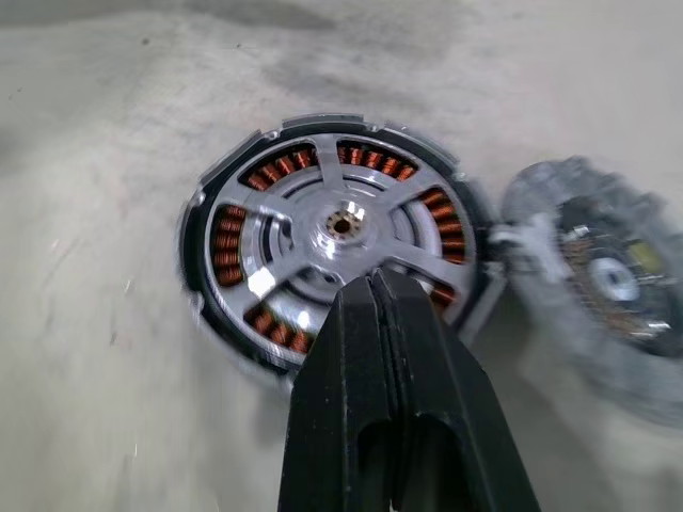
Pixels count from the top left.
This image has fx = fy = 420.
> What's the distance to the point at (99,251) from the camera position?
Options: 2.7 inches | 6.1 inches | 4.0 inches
6.1 inches
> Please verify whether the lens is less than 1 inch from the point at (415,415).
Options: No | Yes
No
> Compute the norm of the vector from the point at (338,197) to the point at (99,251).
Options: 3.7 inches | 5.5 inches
3.7 inches
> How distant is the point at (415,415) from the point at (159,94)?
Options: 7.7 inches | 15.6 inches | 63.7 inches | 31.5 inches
7.7 inches
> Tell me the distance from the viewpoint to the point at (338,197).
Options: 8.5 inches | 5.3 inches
5.3 inches
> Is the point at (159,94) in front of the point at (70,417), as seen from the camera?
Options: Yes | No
No
